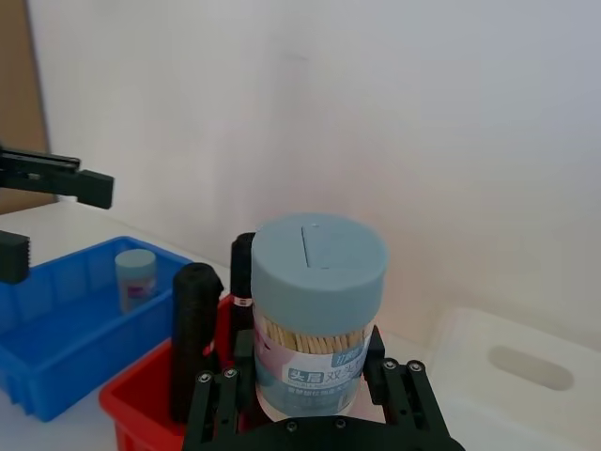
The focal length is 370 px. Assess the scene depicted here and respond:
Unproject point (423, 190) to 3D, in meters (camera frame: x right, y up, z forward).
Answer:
(0.152, 0.044, 0.454)

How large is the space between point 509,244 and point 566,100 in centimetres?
16.0

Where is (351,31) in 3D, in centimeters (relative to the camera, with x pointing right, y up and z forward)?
(6.3, 23.3, 44.0)

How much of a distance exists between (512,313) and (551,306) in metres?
0.042

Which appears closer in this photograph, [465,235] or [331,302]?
[331,302]

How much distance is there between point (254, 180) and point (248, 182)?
0.013 meters

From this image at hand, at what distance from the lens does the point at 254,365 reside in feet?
0.480

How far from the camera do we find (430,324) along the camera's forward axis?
0.502 m

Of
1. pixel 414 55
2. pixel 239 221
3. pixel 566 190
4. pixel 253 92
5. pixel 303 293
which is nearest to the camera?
pixel 303 293

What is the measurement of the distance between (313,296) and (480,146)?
1.237 feet

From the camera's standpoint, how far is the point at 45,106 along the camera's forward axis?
76.9cm

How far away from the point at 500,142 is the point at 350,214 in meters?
0.200

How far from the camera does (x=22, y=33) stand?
0.700 m

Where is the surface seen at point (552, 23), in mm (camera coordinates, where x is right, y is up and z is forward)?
(241, 192, 349)

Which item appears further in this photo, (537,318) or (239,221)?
(239,221)

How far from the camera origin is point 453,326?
0.397 meters

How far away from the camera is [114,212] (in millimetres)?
764

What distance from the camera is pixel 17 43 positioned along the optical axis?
69.9 cm

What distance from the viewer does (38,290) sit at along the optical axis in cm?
46.1

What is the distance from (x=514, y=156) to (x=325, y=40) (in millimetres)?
260

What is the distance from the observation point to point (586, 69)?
0.346 metres

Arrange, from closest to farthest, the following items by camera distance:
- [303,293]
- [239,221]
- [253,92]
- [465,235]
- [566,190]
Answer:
[303,293]
[566,190]
[465,235]
[253,92]
[239,221]

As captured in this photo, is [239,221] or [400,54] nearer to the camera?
[400,54]
